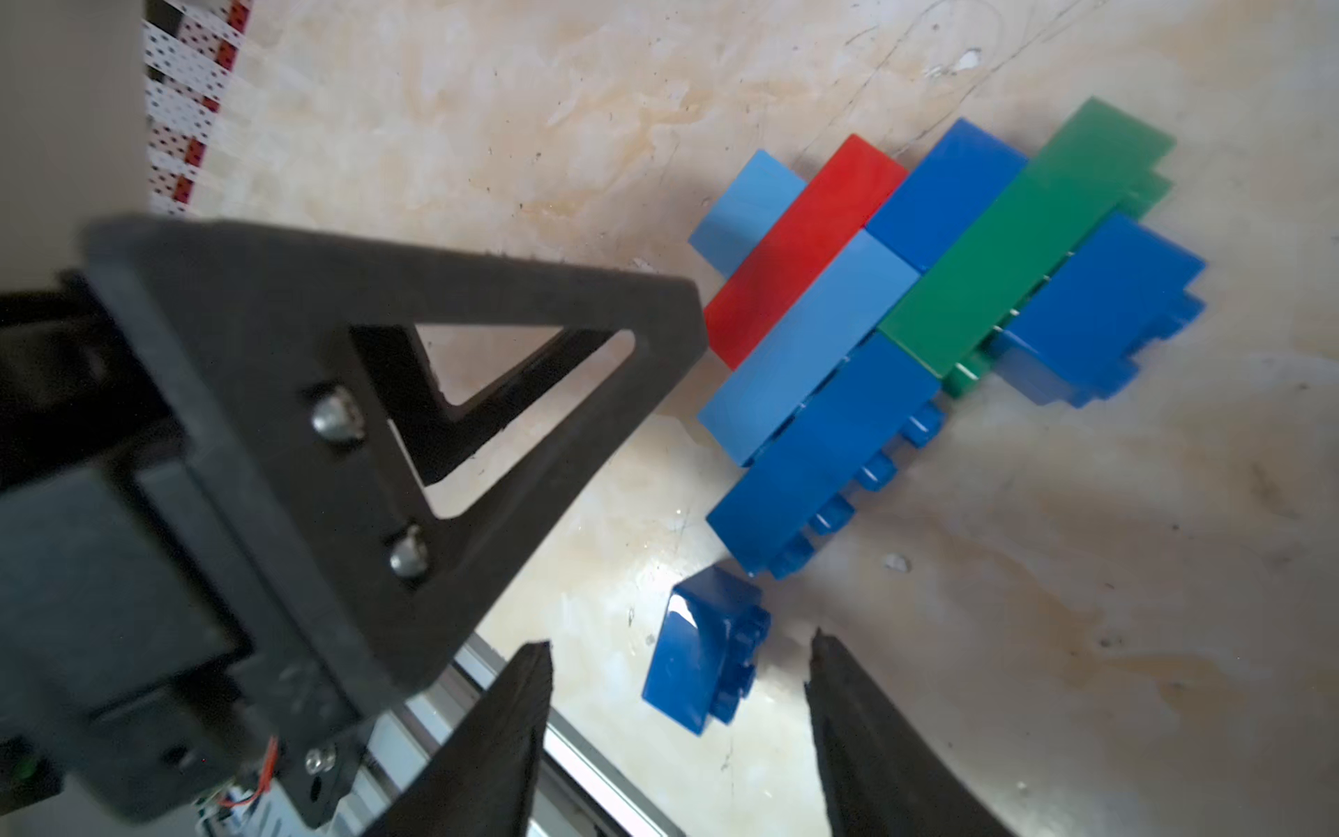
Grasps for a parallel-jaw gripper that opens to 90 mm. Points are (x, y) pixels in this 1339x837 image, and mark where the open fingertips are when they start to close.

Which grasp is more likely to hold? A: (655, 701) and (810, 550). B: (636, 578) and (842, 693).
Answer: B

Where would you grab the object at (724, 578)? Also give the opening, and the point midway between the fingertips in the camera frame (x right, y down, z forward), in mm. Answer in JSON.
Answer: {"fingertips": [[662, 601], [802, 676]], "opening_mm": 47, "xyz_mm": [17, 64, 144]}

